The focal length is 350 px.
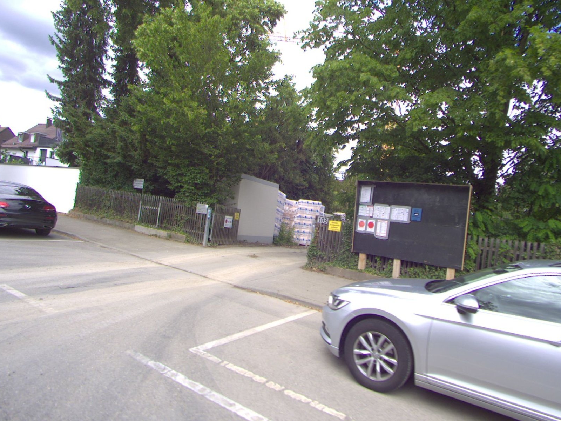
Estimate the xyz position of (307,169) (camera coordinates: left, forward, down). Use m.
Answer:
(-2.43, 30.94, -3.50)

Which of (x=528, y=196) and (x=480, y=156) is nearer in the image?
(x=528, y=196)

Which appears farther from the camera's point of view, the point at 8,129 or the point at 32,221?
the point at 8,129

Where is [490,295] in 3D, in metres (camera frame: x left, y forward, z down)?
(-1.80, 2.84, 0.70)

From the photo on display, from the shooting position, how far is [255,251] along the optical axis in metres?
12.1

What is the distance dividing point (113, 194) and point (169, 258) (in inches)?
290

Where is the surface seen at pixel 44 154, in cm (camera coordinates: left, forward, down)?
(2849, 4382, -642)

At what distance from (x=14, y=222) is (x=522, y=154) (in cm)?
1245

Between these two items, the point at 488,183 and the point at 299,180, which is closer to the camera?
the point at 488,183

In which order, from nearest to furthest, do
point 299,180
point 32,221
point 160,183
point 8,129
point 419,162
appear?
point 419,162
point 32,221
point 160,183
point 299,180
point 8,129

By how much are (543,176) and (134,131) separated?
12372 millimetres

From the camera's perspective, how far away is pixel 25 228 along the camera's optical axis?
1015 cm

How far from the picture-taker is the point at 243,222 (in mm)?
14580

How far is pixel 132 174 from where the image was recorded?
594 inches

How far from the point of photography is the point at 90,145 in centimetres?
1486

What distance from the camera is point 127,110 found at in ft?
53.3

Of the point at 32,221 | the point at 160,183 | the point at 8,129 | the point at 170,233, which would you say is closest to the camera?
the point at 32,221

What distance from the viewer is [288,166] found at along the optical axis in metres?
25.7

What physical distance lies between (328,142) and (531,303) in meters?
6.24

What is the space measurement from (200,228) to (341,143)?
18.8 ft

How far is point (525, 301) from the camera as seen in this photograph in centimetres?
385

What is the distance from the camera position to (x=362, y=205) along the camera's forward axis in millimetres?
8472

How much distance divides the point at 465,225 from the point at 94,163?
1481 cm
